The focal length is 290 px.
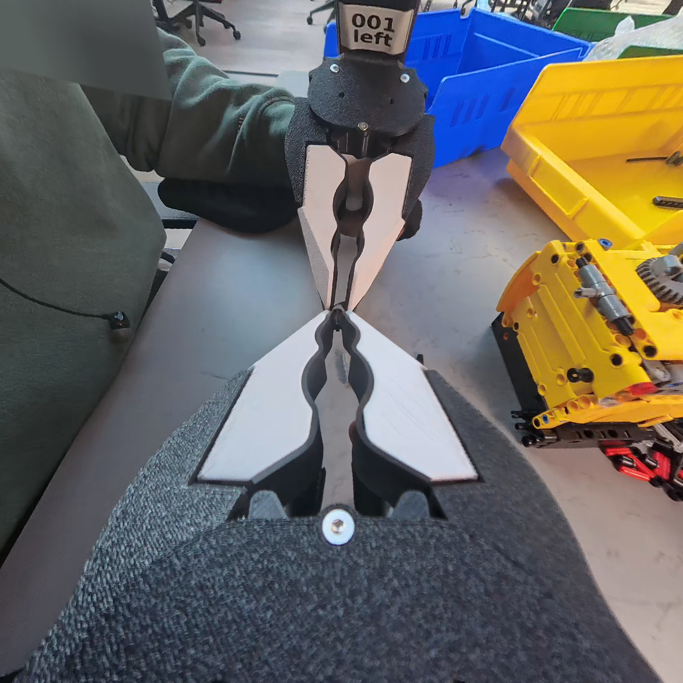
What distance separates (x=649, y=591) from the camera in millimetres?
158

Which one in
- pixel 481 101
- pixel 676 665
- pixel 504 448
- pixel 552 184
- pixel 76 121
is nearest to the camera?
pixel 504 448

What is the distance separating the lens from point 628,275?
14.1 cm

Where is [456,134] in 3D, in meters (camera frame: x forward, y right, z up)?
(0.356, 0.142, 0.257)

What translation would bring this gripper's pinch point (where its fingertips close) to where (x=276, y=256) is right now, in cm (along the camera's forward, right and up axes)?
(13.3, -6.5, 7.0)

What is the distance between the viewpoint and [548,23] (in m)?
2.281

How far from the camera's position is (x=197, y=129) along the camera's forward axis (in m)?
0.277

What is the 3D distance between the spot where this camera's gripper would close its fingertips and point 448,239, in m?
0.220

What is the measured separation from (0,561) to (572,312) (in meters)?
0.340

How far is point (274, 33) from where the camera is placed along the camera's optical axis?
2993 millimetres

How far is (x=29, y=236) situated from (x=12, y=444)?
114mm

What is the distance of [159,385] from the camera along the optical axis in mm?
208

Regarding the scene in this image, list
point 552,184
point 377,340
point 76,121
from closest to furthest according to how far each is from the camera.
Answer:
point 377,340
point 76,121
point 552,184

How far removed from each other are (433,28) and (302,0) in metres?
4.944

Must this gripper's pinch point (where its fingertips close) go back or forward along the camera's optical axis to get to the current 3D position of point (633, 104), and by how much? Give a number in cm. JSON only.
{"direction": "forward", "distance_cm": 20.0}

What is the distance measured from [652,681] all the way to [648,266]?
0.581ft

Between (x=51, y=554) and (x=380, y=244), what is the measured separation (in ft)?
0.813

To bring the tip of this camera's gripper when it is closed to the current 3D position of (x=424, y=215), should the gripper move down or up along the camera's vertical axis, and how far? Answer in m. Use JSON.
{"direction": "up", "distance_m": 0.132}

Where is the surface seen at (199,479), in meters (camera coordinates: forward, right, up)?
(0.063, -0.031, -0.030)

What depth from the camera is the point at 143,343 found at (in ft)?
0.744

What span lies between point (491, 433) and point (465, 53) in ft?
2.257

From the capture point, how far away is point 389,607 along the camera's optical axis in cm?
4.2

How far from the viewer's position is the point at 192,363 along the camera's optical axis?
21.9 centimetres

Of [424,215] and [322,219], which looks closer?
[322,219]

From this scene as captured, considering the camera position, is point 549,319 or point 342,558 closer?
point 342,558

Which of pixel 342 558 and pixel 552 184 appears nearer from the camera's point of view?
pixel 342 558

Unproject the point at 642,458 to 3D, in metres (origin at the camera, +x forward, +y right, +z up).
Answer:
(0.192, 0.202, -0.078)
